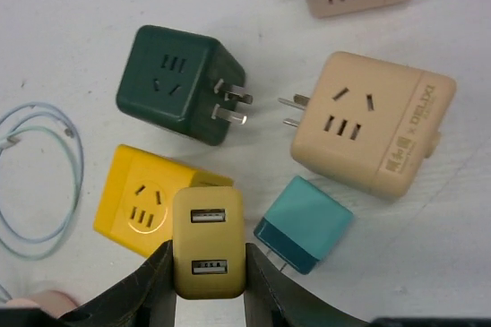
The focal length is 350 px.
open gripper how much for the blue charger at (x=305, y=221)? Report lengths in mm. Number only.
41
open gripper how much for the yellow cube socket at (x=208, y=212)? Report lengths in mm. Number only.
25
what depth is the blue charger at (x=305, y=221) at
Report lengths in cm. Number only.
19.8
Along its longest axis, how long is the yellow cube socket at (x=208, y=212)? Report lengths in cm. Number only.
3.9
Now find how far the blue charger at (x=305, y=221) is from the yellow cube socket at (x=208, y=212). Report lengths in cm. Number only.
9.2
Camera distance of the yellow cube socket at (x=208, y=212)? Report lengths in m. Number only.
0.124
